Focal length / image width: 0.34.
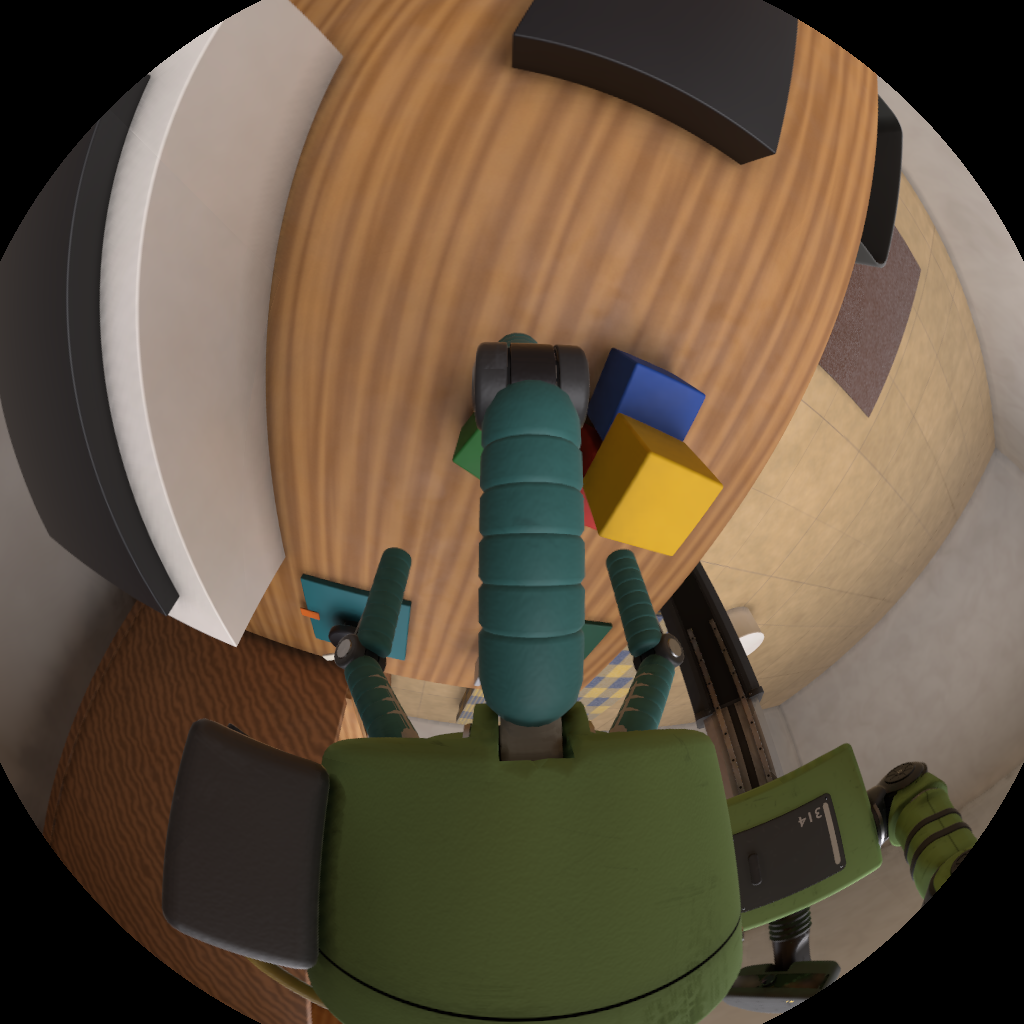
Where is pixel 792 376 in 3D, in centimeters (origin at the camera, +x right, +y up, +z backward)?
(25.4, 12.3, -22.1)

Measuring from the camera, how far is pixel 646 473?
0.157m

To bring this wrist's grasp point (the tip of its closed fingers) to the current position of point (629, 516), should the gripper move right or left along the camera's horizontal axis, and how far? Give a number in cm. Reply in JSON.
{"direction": "right", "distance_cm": 6.2}

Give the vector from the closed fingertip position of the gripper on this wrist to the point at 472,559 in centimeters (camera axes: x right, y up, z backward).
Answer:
(-3.9, -5.0, -21.0)

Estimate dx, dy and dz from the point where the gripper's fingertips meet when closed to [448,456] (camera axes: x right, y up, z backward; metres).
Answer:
(-0.051, 0.043, -0.141)

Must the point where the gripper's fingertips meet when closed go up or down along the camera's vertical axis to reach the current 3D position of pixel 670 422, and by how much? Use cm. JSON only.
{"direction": "up", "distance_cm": 5.5}

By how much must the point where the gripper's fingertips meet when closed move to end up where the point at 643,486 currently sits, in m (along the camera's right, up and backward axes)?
(0.065, 0.010, -0.031)

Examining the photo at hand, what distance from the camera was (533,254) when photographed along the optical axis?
182mm

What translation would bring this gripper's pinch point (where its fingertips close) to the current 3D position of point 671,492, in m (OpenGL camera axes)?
(0.082, 0.008, -0.033)

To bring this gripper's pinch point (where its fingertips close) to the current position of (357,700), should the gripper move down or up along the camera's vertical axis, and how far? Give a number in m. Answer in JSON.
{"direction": "down", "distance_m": 0.062}

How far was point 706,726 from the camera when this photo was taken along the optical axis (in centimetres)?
52.8

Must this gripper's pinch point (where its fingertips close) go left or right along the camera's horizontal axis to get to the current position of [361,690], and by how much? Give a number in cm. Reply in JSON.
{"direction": "left", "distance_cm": 4.7}

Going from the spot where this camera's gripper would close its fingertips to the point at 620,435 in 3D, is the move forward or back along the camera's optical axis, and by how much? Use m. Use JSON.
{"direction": "forward", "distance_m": 0.053}

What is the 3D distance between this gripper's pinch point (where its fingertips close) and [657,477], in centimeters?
7.9

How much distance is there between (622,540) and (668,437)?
72mm

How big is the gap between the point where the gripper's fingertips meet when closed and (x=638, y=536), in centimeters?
8.8

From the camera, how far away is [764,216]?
14.2 centimetres

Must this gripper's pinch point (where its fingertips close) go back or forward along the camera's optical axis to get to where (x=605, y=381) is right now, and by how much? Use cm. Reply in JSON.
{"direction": "forward", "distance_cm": 8.9}

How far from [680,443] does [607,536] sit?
0.262ft

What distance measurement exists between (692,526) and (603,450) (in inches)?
2.76
